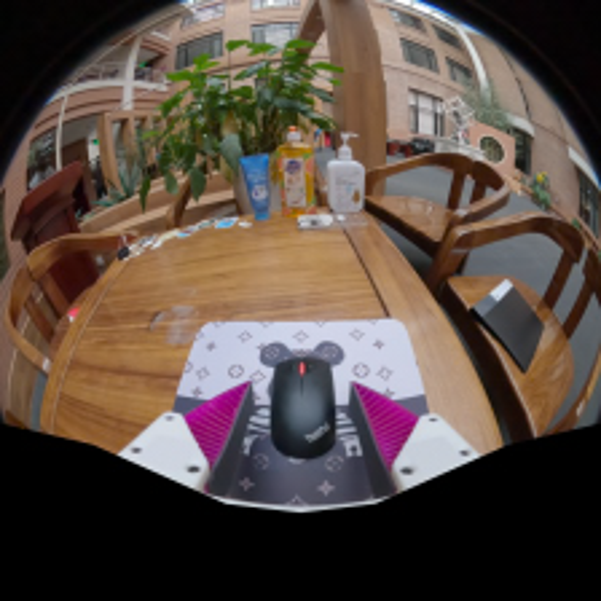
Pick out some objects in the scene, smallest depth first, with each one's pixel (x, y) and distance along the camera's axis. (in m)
- black computer mouse: [301, 411], 0.172 m
- mouse pad: [379, 355], 0.237 m
- yellow soap bottle: [296, 156], 0.441 m
- blue tube: [253, 167], 0.463 m
- white pump bottle: [344, 175], 0.476 m
- wooden chair: [422, 224], 0.869 m
- wooden chair: [210, 199], 1.445 m

